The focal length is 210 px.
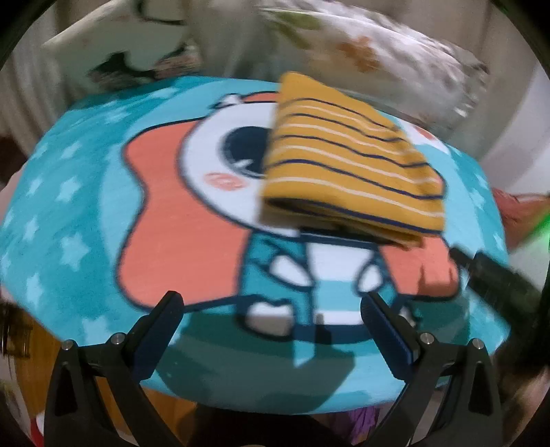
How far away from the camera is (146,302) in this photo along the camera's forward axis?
0.167 meters

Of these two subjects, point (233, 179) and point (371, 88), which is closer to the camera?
point (233, 179)

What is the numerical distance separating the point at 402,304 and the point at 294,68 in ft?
1.402

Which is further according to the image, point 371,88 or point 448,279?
point 371,88

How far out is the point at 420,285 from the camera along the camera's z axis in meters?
0.204

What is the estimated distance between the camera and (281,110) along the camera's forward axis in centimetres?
24.4

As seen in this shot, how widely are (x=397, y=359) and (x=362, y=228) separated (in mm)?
167

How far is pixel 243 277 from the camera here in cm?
19.1

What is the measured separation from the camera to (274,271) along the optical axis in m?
0.197

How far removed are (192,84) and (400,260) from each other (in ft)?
1.513

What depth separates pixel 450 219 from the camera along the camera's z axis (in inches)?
10.00

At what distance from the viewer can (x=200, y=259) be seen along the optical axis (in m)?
0.192

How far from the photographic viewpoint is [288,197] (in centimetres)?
17.1

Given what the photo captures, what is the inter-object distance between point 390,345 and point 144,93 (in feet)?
1.681

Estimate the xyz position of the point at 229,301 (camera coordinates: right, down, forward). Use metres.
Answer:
(-0.039, 0.063, 0.180)

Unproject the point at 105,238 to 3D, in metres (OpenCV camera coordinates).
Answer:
(-0.191, 0.009, 0.186)

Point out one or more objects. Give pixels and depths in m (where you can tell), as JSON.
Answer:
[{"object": "folded yellow garment", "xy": [351, 162], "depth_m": 0.198}, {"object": "teal cartoon blanket", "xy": [86, 213]}]

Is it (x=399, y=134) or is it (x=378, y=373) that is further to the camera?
(x=399, y=134)
